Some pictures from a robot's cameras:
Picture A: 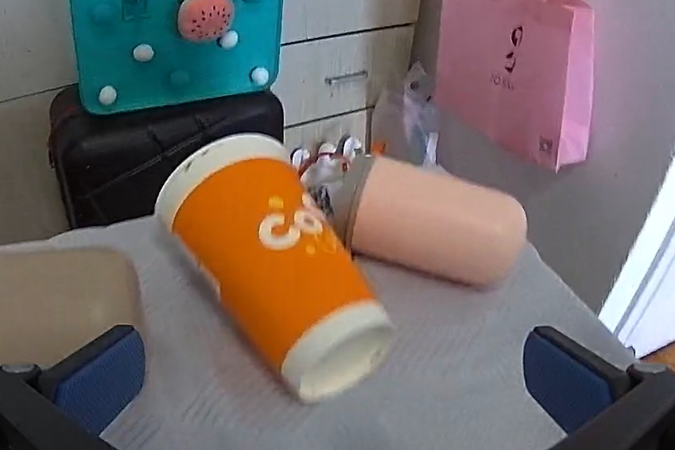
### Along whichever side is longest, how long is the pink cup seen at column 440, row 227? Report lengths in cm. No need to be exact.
12 centimeters

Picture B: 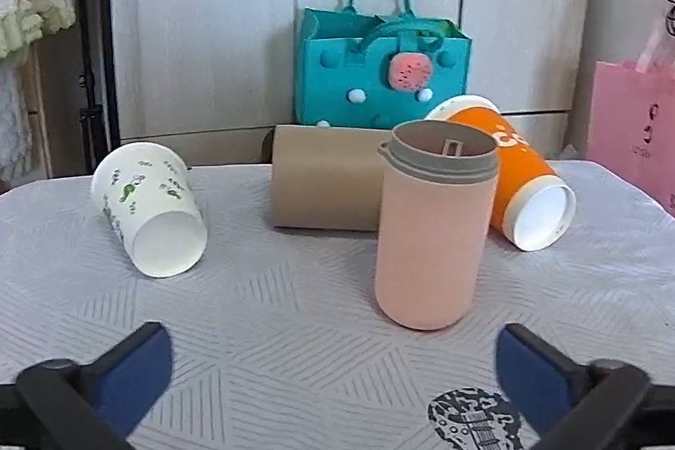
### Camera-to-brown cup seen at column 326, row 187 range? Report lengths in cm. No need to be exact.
41 centimeters

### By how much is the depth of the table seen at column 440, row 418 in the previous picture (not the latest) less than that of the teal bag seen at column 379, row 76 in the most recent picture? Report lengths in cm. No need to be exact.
66 centimeters

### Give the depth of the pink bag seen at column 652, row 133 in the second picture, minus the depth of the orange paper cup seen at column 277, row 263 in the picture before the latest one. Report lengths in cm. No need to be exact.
71 centimeters

